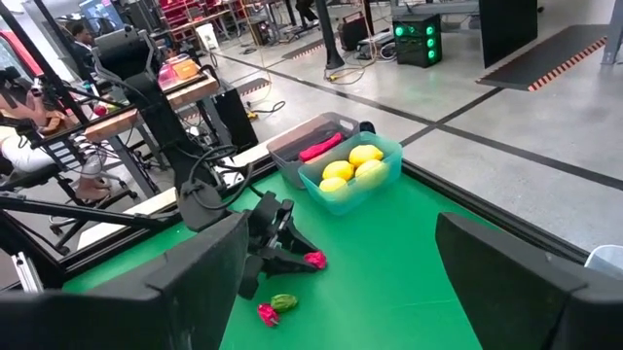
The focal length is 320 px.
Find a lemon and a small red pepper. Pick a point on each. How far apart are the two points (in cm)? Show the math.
Lemon: at (364, 152), depth: about 67.2 cm
Small red pepper: at (267, 312), depth: about 45.5 cm
Gap in the image plane: about 30.3 cm
Depth gap = 67.2 - 45.5 = 21.7 cm
Distance = sqrt(gap in the image plane^2 + depth gap^2) = sqrt(30.3^2 + 21.7^2) = 37.3 cm
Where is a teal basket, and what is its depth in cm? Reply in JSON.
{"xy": [343, 199], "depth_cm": 59.2}
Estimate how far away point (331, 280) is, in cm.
49.2
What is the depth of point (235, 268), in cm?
9.2
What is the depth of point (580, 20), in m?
3.309
